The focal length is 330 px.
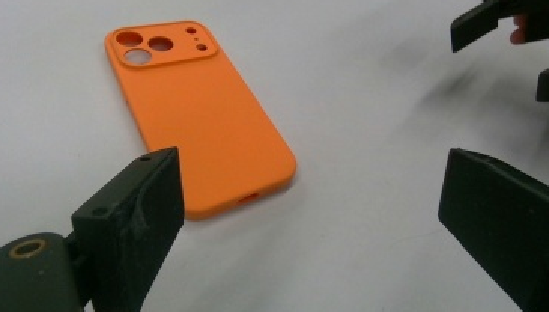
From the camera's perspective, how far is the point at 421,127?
252 mm

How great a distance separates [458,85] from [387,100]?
0.087 meters

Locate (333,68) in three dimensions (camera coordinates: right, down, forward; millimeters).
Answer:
(49, -73, 274)

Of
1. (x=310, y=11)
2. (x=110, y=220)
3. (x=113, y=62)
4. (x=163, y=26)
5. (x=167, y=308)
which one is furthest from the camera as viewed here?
(x=310, y=11)

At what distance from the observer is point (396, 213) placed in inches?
7.82

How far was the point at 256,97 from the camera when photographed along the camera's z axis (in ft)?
0.765

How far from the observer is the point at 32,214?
154 mm

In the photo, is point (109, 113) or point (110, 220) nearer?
point (110, 220)

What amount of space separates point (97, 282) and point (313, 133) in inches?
6.86

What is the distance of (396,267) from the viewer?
17.7cm

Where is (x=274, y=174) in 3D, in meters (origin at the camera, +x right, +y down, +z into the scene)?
(0.000, 0.010, 0.183)

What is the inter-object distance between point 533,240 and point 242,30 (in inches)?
10.11

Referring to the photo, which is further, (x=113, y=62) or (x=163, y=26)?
(x=163, y=26)

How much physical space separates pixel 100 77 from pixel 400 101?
8.83 inches

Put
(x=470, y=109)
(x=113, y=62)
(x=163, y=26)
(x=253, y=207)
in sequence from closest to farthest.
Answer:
1. (x=253, y=207)
2. (x=113, y=62)
3. (x=163, y=26)
4. (x=470, y=109)

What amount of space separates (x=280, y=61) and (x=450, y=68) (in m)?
0.172

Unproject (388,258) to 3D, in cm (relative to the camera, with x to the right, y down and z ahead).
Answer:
(6.3, 5.7, 17.9)

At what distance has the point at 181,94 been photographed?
204 millimetres

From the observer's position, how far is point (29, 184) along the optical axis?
0.162 m

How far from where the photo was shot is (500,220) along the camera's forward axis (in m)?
0.077

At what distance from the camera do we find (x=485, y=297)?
0.176m

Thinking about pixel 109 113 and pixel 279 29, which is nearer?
pixel 109 113

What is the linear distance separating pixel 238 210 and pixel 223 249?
0.077 feet
